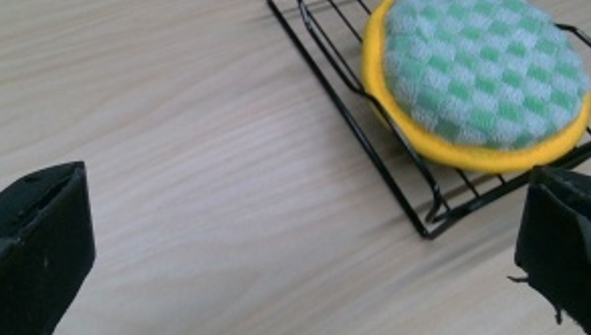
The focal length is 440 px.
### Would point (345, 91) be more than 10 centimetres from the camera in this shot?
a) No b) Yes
b) Yes

